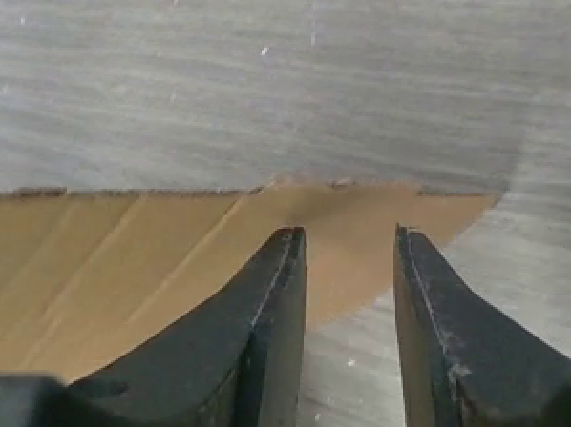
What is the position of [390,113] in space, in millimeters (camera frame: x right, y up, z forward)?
(36, 34, 250)

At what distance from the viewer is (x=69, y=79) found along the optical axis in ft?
1.16

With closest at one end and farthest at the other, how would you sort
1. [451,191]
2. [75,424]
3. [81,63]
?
[75,424]
[451,191]
[81,63]

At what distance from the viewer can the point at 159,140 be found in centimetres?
31.8

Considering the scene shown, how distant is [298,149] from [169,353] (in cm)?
19.1

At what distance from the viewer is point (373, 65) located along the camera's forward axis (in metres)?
0.25

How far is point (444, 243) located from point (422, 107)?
0.04m

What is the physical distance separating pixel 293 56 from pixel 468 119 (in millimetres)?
74

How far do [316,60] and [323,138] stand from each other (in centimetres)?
2.9

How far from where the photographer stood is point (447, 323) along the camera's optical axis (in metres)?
0.09

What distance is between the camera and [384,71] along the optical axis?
25.1 cm

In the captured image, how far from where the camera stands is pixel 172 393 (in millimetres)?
73

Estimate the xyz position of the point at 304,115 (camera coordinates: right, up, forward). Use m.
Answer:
(0.007, 0.036, 0.273)

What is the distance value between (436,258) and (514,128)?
0.12 meters

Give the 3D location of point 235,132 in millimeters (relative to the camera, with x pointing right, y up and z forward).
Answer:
(-19, 32, 292)

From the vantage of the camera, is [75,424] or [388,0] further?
[388,0]

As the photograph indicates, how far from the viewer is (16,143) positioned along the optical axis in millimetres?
378

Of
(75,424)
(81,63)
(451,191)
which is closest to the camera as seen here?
(75,424)

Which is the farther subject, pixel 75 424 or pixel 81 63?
pixel 81 63

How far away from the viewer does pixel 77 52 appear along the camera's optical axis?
348 millimetres

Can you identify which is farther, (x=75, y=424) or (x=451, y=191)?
(x=451, y=191)

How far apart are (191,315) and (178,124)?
218mm

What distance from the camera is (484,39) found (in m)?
0.23
